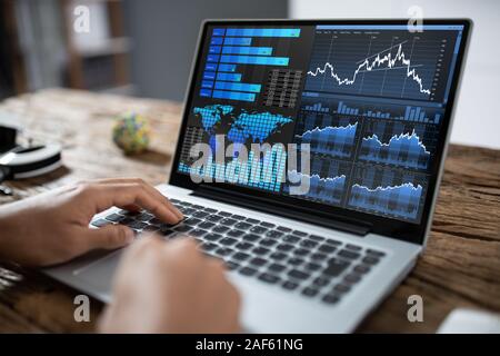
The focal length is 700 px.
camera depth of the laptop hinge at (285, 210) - 0.839 metres.
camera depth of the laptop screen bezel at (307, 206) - 0.832 metres.
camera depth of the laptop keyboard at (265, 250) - 0.747 metres.
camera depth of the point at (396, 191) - 0.785 metres.
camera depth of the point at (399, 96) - 0.803 metres.
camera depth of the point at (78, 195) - 0.781 metres.
